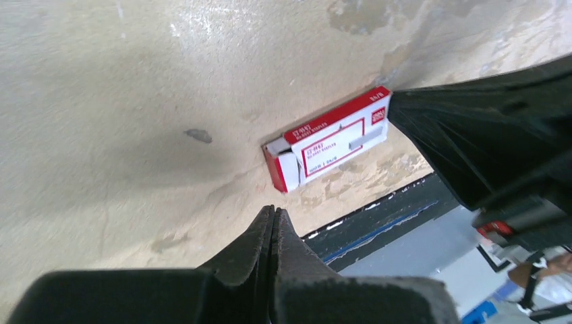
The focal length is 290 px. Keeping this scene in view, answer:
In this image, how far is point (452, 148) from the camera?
0.515 feet

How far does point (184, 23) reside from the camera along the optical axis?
3.93 inches

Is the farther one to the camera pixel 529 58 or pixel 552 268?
pixel 552 268

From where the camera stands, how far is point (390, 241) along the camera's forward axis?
379 mm

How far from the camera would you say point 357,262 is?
0.365 meters

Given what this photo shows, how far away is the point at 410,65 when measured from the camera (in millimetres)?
176

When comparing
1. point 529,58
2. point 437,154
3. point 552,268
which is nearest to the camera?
point 437,154

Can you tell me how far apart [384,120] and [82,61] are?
0.499 feet

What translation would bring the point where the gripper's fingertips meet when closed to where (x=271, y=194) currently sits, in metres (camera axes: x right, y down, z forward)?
(-0.005, -0.005, 0.043)

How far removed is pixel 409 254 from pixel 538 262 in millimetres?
1085

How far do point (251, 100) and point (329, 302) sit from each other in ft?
0.379

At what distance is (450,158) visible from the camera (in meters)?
0.162

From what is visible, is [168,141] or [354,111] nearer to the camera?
[168,141]

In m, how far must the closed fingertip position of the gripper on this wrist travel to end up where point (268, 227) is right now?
0.039

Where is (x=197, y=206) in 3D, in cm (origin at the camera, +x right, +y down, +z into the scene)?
(-5.2, 2.4, 16.4)

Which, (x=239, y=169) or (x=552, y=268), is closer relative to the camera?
(x=239, y=169)

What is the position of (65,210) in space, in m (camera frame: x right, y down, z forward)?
(-0.097, 0.020, 0.124)

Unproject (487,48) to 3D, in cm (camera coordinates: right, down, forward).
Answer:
(14.3, -8.4, 20.8)

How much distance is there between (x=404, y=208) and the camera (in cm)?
33.0

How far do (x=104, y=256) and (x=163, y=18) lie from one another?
12.6 cm

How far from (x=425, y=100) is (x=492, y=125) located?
0.111ft

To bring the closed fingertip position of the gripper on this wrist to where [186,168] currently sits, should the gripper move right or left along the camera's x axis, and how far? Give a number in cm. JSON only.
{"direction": "left", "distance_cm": 4.3}

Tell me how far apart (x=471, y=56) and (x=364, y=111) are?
0.107m

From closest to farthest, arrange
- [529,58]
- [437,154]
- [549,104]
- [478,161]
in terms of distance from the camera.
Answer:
[549,104] < [478,161] < [437,154] < [529,58]

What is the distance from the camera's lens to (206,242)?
0.624 feet

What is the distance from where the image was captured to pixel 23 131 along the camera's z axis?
0.097 metres

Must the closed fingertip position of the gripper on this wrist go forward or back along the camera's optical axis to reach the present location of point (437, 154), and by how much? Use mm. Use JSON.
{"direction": "forward", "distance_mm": 19}
